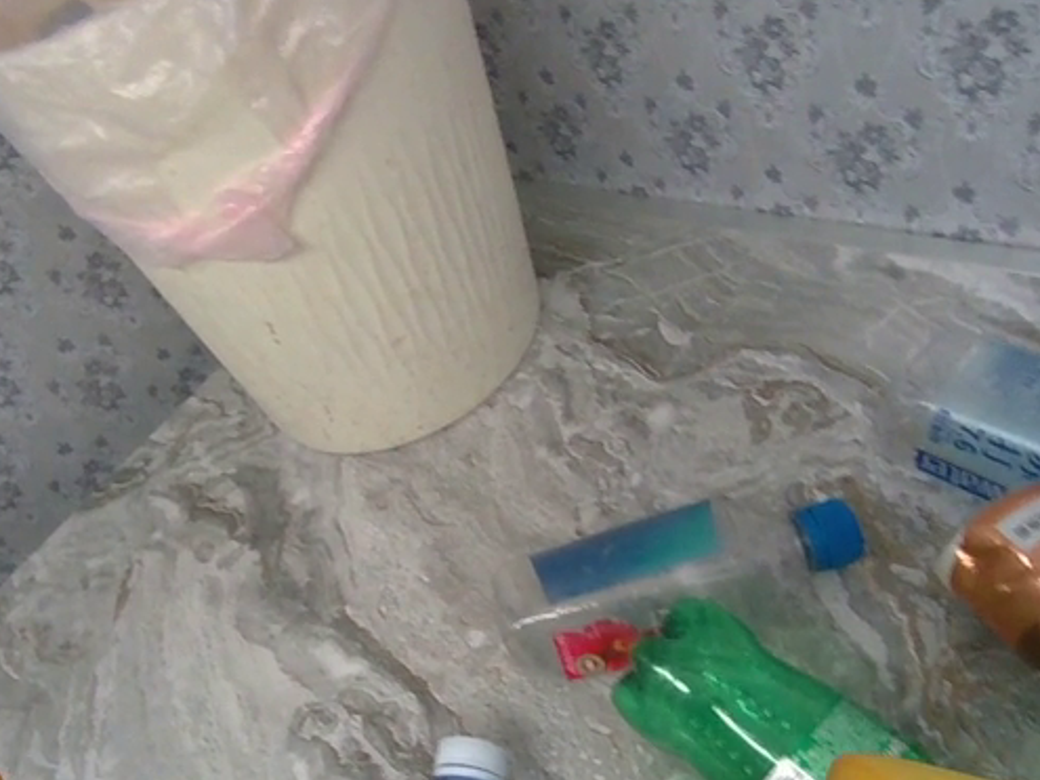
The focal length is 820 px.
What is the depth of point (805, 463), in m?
0.43
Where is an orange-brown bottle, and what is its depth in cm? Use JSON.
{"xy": [1020, 572], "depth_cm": 30.1}
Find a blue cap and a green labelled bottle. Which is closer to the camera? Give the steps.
Blue cap: pixel (828, 535), depth ~ 35.8 cm
Green labelled bottle: pixel (742, 711), depth ~ 30.5 cm
Comparison: 30.5 < 35.8
Closer to the camera: green labelled bottle
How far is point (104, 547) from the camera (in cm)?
60.3
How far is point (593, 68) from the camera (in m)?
0.59
